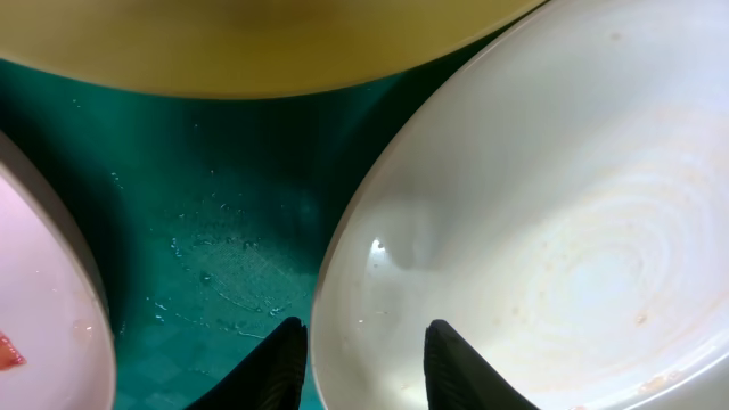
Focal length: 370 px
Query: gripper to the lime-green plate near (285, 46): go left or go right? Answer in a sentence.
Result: Relative to my fingers, the lime-green plate near (285, 46) is on my left.
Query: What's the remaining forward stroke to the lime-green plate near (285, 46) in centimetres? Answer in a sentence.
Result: The approach depth from the fingertips to the lime-green plate near (285, 46) is about 1.3 cm.
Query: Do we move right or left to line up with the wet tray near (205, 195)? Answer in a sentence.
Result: For alignment with the wet tray near (205, 195), the direction of travel is left.
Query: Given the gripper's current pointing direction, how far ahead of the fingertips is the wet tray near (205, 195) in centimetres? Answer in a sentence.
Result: Ignoring sideways offset, the wet tray near (205, 195) is ahead of the fingertips along the approach axis by 1.5 cm.
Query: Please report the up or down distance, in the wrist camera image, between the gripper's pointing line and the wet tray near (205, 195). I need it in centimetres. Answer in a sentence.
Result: The gripper's vertical error to the wet tray near (205, 195), expressed in its own frame, is 3.3 cm up.
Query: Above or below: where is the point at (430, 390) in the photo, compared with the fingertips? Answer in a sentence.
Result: In the photo, the point at (430, 390) is below the fingertips.
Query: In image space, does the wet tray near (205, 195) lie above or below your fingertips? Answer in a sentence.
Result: In the frame, the wet tray near (205, 195) is above the fingertips.
